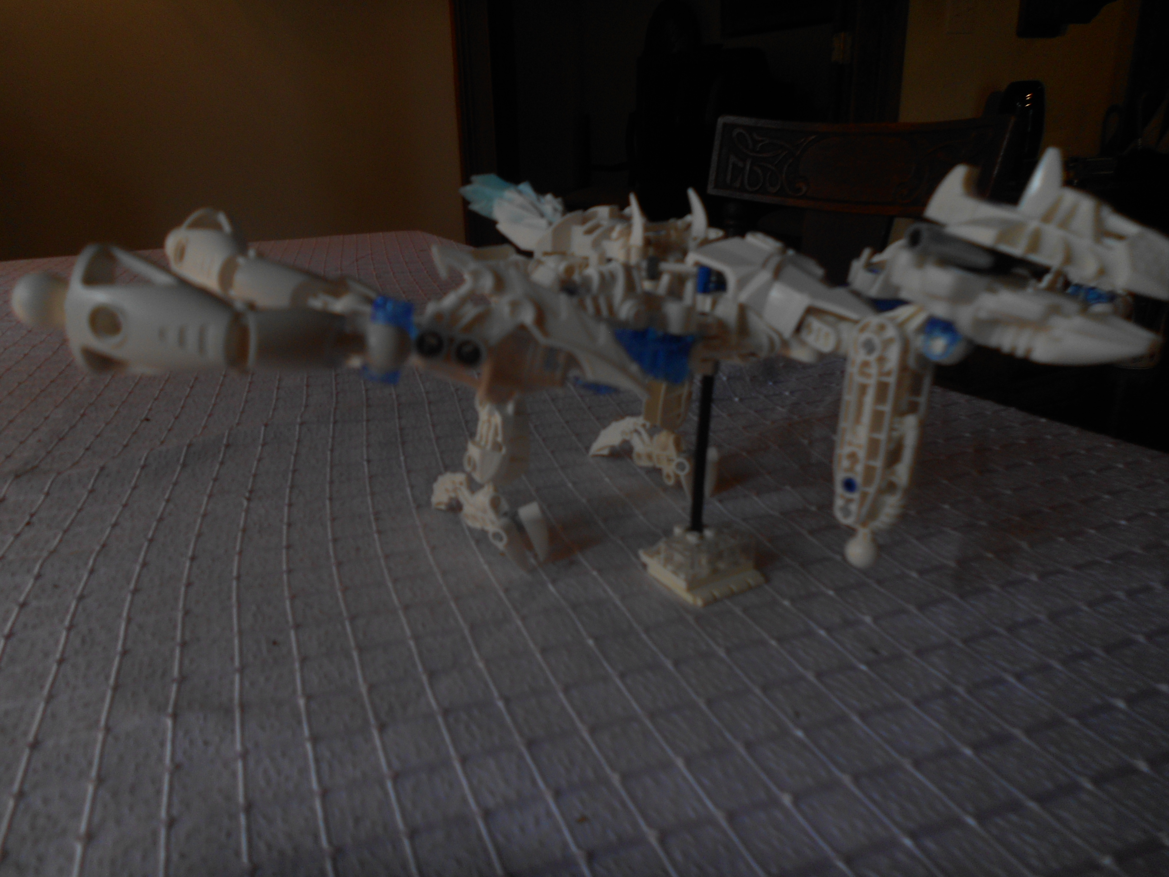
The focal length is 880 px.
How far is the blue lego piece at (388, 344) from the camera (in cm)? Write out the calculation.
Edges: (398, 299), (378, 382)
Physical size ≈ 2.9 cm
Apparent size = √((398 − 378)² + (382 − 299)²) = 85 px
Depth = focal length × physical size / apparent size = 880 × 2.9 / 85 = 30.0 cm
